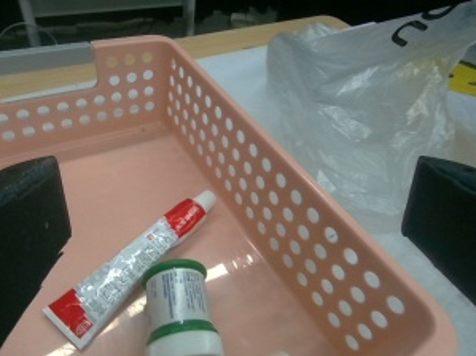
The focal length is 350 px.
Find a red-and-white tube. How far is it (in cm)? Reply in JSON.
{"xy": [80, 313], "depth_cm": 19.8}
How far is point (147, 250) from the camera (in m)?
0.226
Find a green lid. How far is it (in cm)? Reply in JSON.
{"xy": [182, 263], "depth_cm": 19.6}
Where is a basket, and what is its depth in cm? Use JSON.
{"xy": [152, 139], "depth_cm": 32.0}
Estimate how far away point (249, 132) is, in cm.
22.4
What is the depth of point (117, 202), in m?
0.267
